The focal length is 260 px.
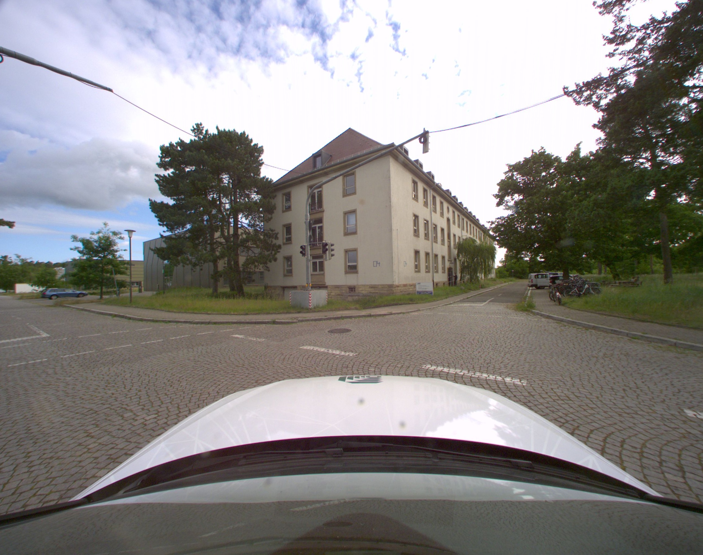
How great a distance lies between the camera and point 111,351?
6.03m

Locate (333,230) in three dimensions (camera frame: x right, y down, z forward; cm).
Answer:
(-218, -425, 2495)

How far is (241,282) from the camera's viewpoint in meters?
23.0

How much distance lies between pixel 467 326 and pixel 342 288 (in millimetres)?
16893

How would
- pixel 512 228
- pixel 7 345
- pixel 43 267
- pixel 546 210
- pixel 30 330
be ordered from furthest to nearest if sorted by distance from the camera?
1. pixel 43 267
2. pixel 512 228
3. pixel 546 210
4. pixel 30 330
5. pixel 7 345

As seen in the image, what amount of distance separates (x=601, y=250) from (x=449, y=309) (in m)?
17.1

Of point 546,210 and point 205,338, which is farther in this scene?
point 546,210

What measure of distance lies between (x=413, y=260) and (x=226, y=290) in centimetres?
2323

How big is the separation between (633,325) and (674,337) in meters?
1.41

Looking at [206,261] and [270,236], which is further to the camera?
[270,236]

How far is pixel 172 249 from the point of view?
70.9 feet

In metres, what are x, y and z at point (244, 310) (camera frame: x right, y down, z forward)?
(-5.65, 1.75, 13.29)

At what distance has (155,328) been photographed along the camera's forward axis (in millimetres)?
9694

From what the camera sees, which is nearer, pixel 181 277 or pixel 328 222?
pixel 328 222

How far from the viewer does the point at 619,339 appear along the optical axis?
6353 millimetres

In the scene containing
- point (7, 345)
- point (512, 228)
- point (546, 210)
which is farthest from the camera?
point (512, 228)

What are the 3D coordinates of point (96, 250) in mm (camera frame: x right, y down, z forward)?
(-25767, -2487, 26032)

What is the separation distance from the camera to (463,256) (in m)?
37.8

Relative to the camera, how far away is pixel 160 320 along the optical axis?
38.6 feet

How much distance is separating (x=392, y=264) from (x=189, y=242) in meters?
17.9

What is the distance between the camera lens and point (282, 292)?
29.3m

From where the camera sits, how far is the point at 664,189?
7.87 m

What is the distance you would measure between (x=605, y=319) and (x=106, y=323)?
741 inches
